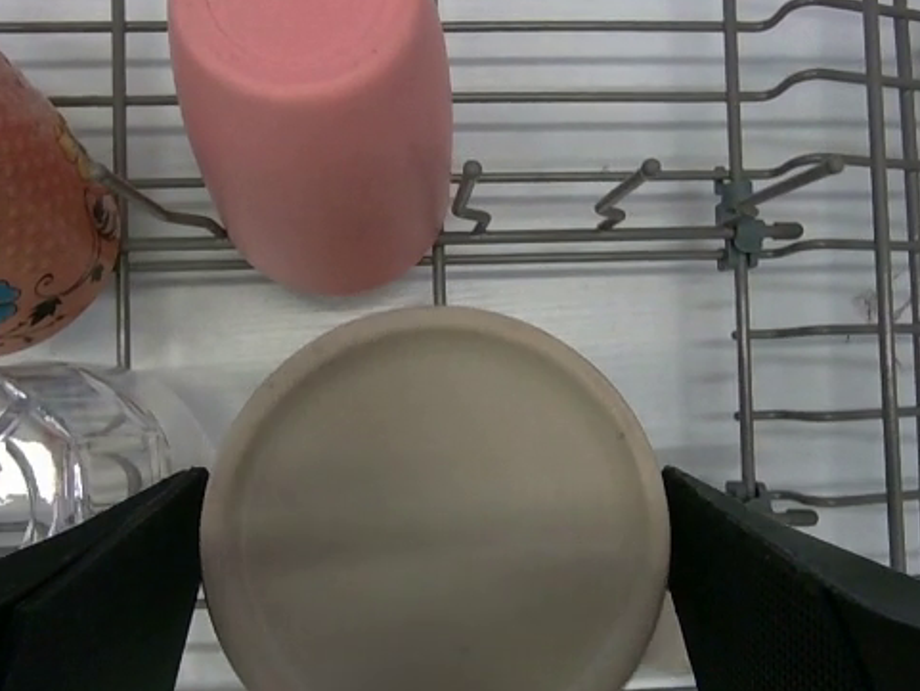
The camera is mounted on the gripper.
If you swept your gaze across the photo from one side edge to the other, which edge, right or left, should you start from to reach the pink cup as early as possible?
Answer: left
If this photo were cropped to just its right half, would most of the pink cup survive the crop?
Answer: no
